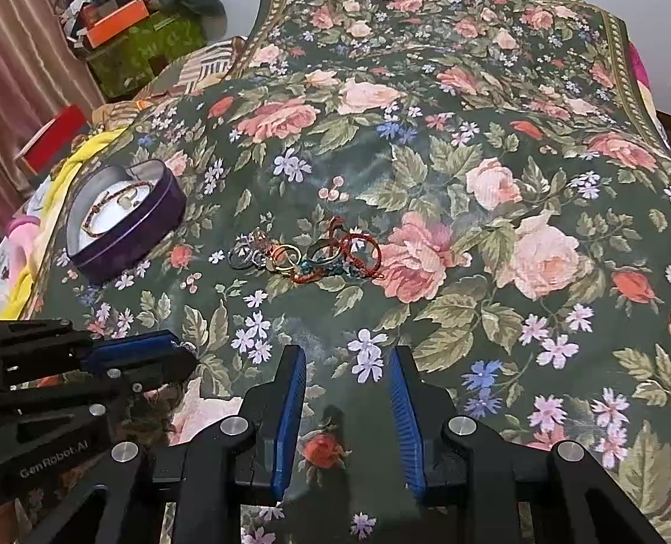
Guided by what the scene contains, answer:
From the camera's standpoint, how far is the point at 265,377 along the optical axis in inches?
6.78

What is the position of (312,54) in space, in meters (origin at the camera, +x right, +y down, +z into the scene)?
(-0.038, -0.352, 0.513)

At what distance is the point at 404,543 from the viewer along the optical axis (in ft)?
0.324

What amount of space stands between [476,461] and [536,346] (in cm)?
7.4

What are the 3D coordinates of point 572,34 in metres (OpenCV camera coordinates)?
(0.433, -0.436, 0.450)

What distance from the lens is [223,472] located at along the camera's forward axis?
6.3cm

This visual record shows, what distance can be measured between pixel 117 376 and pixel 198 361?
0.050 metres

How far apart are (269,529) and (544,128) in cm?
30.4

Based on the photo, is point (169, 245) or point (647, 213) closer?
point (647, 213)

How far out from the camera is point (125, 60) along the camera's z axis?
47.64 inches

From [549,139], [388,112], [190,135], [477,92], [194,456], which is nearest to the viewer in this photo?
[194,456]

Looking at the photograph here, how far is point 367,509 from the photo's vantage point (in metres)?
0.116

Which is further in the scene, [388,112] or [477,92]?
[477,92]

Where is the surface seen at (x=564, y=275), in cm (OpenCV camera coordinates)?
(10.0, 0.2, 13.6)

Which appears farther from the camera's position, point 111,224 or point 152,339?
point 111,224

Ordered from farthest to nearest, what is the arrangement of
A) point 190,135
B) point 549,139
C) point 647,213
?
point 190,135 > point 549,139 > point 647,213

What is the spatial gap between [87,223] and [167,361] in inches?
6.25

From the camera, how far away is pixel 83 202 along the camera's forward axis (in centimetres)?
24.8

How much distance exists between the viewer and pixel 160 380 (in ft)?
0.506

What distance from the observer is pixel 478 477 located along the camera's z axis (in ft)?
0.198

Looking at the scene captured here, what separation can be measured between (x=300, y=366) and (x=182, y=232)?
180 mm

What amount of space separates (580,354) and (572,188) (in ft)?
0.333

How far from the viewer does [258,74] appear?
0.501 meters
